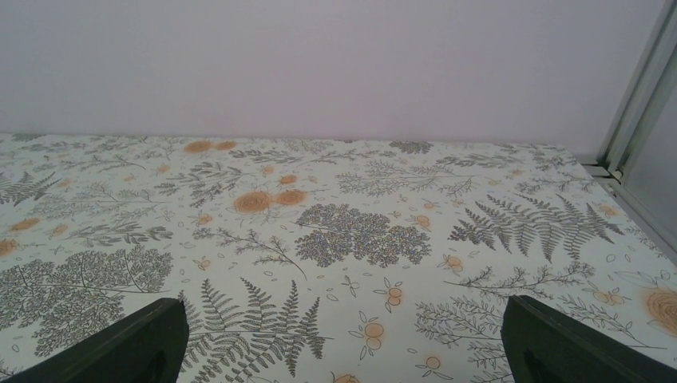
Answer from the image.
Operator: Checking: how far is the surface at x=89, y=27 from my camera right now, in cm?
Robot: 45.0 cm
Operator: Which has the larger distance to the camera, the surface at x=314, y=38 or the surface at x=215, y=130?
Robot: the surface at x=215, y=130
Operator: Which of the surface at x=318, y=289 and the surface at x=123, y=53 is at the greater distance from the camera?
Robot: the surface at x=123, y=53
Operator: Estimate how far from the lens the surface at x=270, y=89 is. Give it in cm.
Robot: 46.8 cm
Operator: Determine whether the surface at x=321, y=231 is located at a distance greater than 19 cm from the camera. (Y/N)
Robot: Y
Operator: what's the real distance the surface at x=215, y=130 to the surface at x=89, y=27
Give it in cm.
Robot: 20.2 cm
